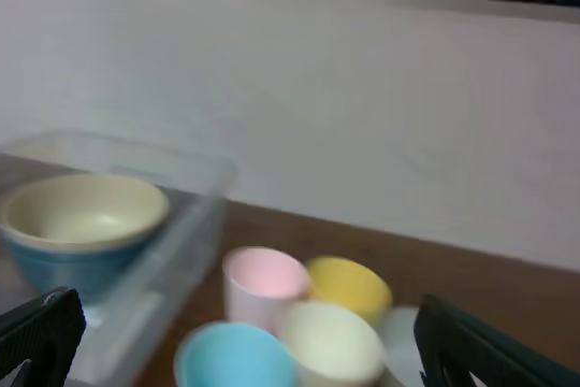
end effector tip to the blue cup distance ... 20.0 cm.
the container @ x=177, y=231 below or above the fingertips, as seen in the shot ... Above.
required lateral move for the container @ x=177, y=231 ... Left.
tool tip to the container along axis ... 17.0 cm.
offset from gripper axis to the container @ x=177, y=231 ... Left: 5.4 cm, down: 7.4 cm.
